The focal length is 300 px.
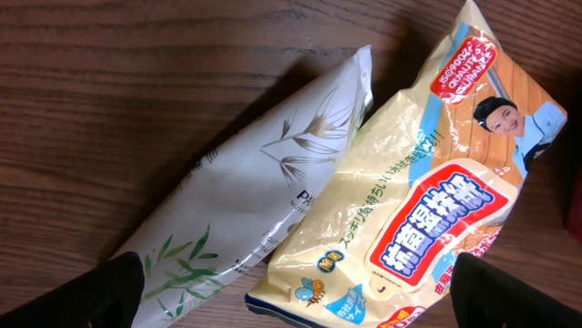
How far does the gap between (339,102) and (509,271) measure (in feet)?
0.792

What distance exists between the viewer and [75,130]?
0.165m

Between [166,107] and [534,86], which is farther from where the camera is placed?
[166,107]

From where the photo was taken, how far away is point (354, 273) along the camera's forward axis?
0.189 metres

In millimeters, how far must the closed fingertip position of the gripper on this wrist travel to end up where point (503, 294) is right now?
57

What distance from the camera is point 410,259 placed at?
18.6cm

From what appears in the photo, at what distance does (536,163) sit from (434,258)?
0.394ft

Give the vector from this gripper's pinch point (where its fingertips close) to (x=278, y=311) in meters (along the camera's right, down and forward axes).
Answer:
(-0.008, 0.057, 0.087)

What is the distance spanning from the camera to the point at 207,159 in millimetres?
157

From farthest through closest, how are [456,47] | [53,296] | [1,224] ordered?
1. [1,224]
2. [456,47]
3. [53,296]

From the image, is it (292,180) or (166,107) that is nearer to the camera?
(292,180)

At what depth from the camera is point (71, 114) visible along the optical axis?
0.162 meters

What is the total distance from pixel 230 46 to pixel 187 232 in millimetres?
104

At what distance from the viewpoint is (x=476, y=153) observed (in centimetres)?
15.3

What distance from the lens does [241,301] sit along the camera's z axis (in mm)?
216

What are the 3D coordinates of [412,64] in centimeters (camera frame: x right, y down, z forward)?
(7.6, -6.4, 18.6)

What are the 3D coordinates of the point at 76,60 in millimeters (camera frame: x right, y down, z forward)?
(-115, -56, 155)

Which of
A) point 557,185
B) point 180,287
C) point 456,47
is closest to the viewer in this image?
point 456,47

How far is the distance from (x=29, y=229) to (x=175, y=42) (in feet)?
0.467

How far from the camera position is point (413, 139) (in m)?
0.157

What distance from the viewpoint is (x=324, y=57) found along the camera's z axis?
17.6 cm

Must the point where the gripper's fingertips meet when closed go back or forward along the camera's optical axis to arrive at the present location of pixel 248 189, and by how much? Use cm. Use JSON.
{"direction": "forward", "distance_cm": 5.0}

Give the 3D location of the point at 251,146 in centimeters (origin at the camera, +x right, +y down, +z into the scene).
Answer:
(-2.0, -0.9, 14.3)

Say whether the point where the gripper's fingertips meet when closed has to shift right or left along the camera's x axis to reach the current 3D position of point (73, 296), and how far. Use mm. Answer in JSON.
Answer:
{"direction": "left", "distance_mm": 48}

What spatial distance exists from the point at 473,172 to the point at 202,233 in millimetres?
148

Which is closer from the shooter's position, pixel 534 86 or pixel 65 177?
pixel 534 86
